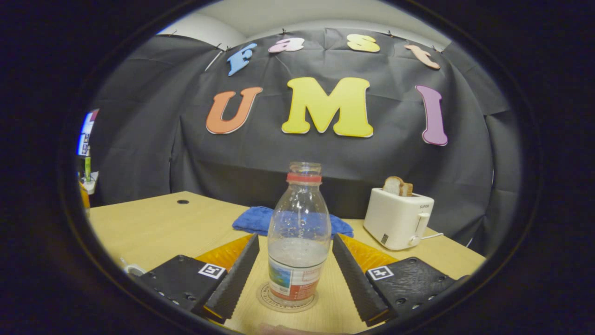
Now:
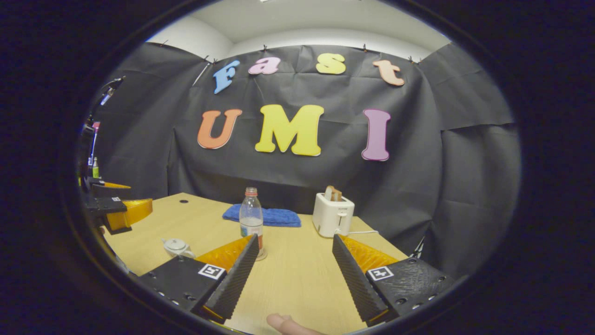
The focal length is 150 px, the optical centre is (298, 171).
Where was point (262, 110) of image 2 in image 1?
[290, 83]
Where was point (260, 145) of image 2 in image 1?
[289, 125]
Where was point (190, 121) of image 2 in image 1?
[199, 106]
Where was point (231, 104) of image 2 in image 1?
[248, 83]
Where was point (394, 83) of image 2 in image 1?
[431, 65]
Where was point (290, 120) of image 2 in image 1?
[328, 93]
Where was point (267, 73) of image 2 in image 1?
[291, 50]
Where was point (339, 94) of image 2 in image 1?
[380, 70]
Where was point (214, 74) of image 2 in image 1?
[228, 59]
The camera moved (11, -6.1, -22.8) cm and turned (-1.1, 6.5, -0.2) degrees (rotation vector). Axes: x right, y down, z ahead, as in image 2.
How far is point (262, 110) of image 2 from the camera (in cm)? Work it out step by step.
In image 1: (290, 83)
Lens distortion: too large to triangulate
Depth ≈ 79.7 cm
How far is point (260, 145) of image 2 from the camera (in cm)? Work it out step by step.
In image 1: (289, 125)
Lens distortion: too large to triangulate
Depth ≈ 79.5 cm
